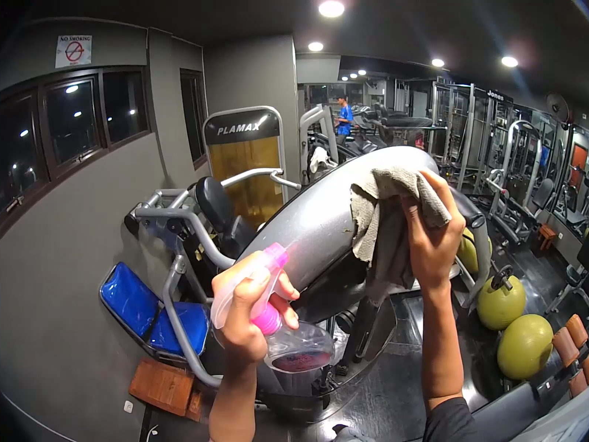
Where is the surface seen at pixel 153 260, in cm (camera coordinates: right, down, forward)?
(-109.9, 29.6, 149.6)

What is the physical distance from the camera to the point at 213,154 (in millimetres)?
1837

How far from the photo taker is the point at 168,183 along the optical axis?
1.737 meters

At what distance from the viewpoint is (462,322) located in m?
1.426

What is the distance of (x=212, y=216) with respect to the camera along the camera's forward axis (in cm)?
114.4

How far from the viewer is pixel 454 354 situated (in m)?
0.224

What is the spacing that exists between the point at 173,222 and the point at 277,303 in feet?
3.723

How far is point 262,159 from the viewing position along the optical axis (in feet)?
5.616

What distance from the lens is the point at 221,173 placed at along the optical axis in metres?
1.987

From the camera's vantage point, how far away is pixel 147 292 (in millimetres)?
1193

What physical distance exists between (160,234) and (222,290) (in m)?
1.386

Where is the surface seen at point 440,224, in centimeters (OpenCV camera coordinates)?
(14.9, 0.2, 19.6)

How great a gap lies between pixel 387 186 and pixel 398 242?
6.8 cm

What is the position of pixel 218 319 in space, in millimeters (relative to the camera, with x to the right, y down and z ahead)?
(-63, 79, 163)

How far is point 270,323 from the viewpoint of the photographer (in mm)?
190
